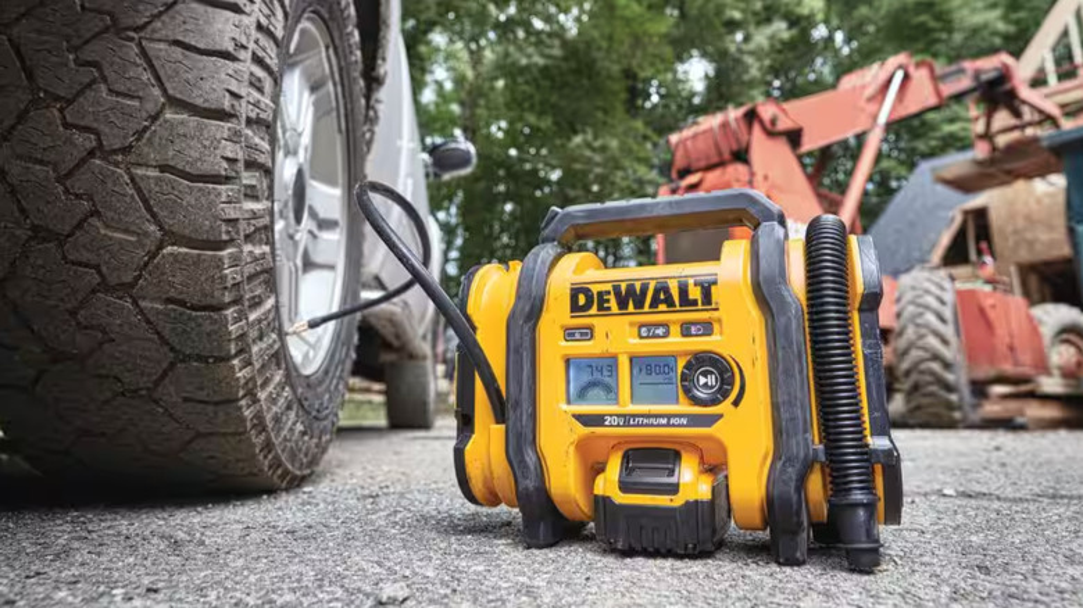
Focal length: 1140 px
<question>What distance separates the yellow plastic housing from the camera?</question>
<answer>818 millimetres.</answer>
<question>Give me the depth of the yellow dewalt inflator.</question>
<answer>802 millimetres.</answer>
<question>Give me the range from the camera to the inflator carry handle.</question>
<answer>871 millimetres.</answer>
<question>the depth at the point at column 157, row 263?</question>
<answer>837 millimetres.</answer>
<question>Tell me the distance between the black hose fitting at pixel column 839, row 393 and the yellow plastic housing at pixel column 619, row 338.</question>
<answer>156 millimetres.</answer>
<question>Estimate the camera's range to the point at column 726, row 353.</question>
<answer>785 millimetres.</answer>
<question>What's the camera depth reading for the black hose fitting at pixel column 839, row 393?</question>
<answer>771 millimetres.</answer>
